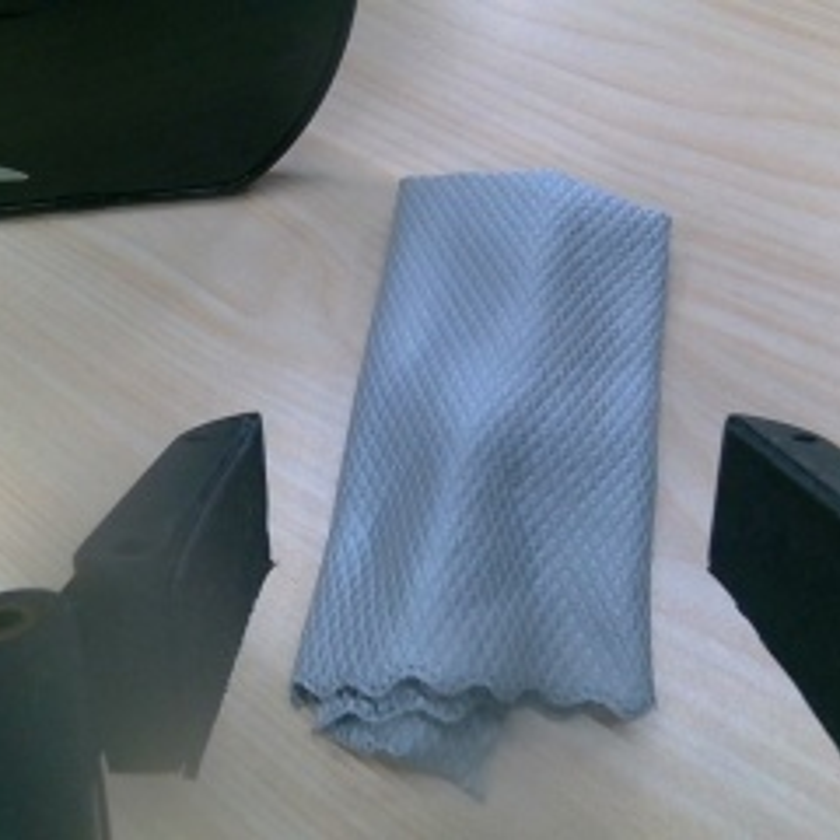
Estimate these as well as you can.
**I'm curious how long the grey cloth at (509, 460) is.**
Approx. 13.9 cm.

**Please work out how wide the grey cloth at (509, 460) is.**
Approx. 6.9 cm.

